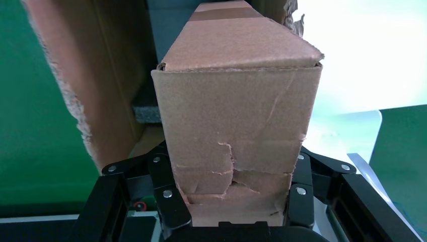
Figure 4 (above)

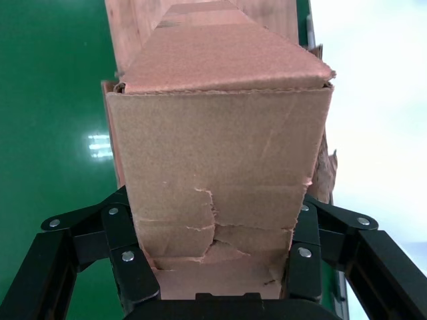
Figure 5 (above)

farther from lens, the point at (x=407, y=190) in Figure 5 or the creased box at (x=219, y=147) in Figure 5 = point at (x=407, y=190) in Figure 5
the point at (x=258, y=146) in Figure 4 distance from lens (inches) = 3
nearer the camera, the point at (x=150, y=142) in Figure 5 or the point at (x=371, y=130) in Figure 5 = point at (x=150, y=142) in Figure 5
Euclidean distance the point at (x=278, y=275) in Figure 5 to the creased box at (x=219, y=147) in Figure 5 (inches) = 2
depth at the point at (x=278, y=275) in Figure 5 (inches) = 4
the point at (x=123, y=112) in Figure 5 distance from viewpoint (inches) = 3
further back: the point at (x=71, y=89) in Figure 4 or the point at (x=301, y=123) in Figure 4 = point at (x=71, y=89) in Figure 4
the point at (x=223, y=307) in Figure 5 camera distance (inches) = 3
